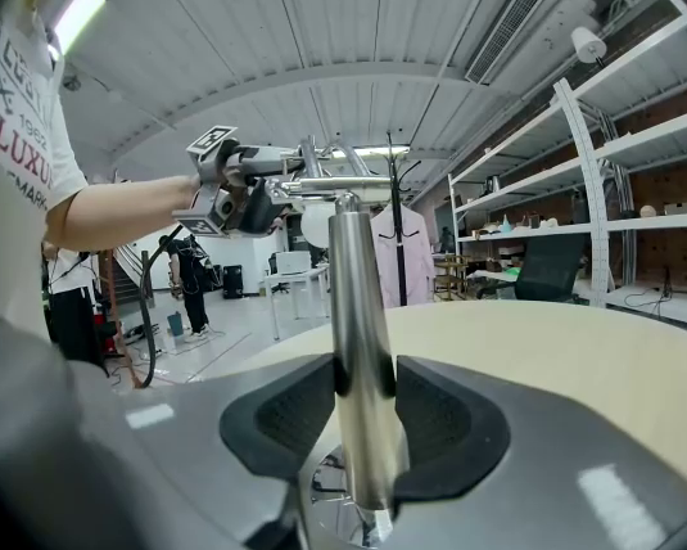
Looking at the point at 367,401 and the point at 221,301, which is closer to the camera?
the point at 367,401

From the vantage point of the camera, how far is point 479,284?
2.153 m

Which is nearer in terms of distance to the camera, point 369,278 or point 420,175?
point 369,278

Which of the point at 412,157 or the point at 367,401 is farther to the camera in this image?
the point at 412,157

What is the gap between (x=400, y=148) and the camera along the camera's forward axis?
2.399 m

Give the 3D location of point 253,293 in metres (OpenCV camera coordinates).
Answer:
(-2.304, 0.489, 4.802)

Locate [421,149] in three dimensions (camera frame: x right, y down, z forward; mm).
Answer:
(1461, -2401, 3087)

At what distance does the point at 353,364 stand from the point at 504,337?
0.431 m

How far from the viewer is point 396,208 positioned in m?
1.166

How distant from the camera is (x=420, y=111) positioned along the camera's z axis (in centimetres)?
200.2

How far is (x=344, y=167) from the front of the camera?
3.708m

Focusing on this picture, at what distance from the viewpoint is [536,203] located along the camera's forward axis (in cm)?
140.2

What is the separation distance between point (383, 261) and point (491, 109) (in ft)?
9.239

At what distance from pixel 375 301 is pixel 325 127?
10.485ft

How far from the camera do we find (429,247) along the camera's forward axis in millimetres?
1235

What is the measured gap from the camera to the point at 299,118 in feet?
7.074

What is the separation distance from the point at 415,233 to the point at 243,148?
1135 millimetres
